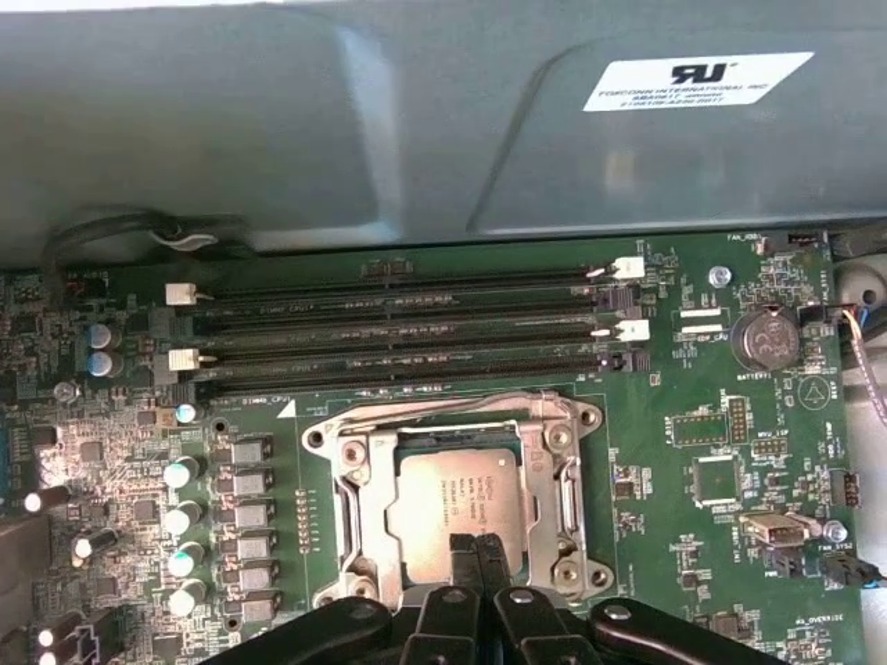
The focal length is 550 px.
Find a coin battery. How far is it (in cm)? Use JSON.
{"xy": [761, 338], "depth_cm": 19.1}
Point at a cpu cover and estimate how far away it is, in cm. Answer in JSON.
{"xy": [559, 480], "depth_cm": 18.5}
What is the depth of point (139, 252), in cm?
17.5
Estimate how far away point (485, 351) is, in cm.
18.9
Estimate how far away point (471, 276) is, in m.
0.189
